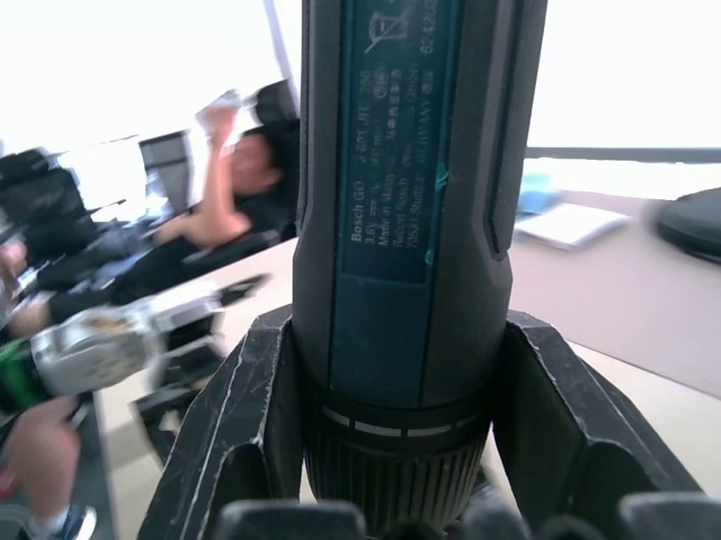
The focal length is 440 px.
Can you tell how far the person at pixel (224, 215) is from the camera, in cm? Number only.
109.1

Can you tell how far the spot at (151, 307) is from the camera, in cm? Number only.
35.7

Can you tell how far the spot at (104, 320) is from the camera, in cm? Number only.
34.3

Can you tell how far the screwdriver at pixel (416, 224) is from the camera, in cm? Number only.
6.1

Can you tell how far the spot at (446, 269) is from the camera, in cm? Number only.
6.3

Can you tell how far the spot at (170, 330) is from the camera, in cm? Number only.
35.1

